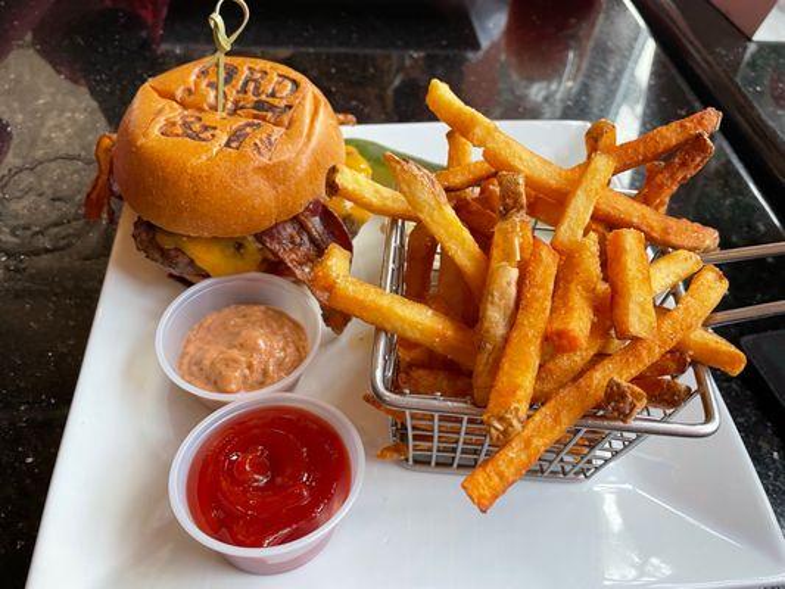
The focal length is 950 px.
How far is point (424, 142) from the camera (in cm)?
47.2
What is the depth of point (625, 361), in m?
0.293
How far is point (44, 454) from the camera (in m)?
0.372
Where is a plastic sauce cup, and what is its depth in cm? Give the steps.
Position in the image: (273, 552)
Endpoints: (189, 533), (355, 430)
Span in pixels = √((355 − 189)² + (533 − 430)²) = 195 px
Physical span ≈ 6.6 cm
Distance = focal length × physical span / span in pixels = 950 × 6.6 / 195 = 32.2 cm
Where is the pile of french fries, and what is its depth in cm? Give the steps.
Position in the image: (535, 286)
Endpoints: (317, 268), (723, 292)
Span in pixels = √((723 − 317)² + (292 − 268)²) = 407 px
Physical span ≈ 12.9 cm
Distance = focal length × physical span / span in pixels = 950 × 12.9 / 407 = 30.1 cm
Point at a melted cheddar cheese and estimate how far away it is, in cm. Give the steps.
Position in the image: (248, 246)
Endpoints: (161, 246), (371, 174)
Span in pixels = √((371 − 161)² + (246 − 174)²) = 222 px
Physical span ≈ 9.5 cm
Distance = focal length × physical span / span in pixels = 950 × 9.5 / 222 = 40.7 cm
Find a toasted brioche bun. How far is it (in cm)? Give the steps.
Position in the image: (224, 149)
Endpoints: (112, 167), (339, 131)
Span in pixels = √((339 − 112)² + (167 − 131)²) = 230 px
Physical span ≈ 9.4 cm
Distance = focal length × physical span / span in pixels = 950 × 9.4 / 230 = 38.8 cm
